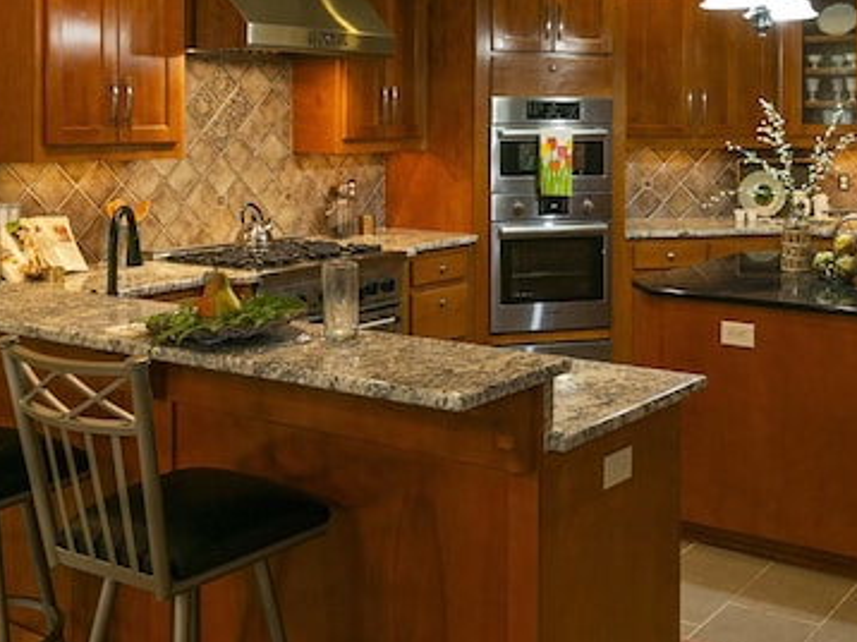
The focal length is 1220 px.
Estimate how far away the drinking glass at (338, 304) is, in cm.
264.5
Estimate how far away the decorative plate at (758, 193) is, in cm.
724.6
